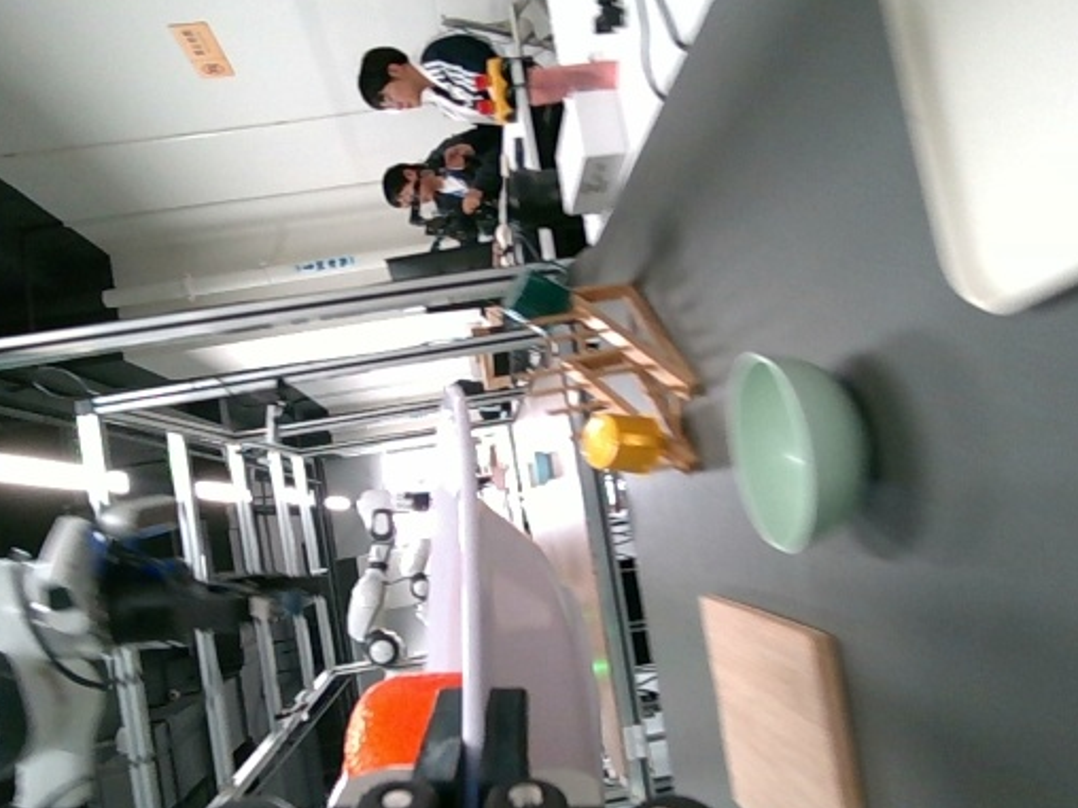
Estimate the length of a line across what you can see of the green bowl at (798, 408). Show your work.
Real span ≈ 12.3 cm
Edge pixels: (798, 359), (798, 550)
Span in the image = 550 - 359 = 191 px
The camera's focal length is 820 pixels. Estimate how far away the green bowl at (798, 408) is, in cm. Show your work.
Depth = focal length · real span / span in the image = 820 · 12.3 / 191 = 52.8 cm
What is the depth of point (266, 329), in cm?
143.4
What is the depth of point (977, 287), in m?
0.378
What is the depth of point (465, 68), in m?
3.111
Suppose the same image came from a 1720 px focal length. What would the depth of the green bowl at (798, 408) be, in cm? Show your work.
Depth = focal length · real span / span in the image = 1720 · 12.3 / 191 = 110.8 cm
